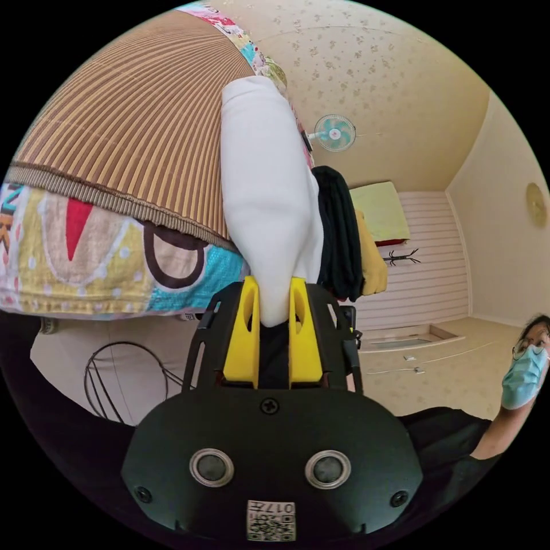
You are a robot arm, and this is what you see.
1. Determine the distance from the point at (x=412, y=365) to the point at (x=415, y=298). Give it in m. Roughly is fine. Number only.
2.22
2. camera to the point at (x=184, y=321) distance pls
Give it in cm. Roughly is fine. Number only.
109
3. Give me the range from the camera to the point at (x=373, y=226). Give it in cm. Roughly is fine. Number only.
288
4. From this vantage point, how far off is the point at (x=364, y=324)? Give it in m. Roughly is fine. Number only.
3.40
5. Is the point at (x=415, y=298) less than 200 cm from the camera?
no
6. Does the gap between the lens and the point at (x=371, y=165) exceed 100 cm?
yes
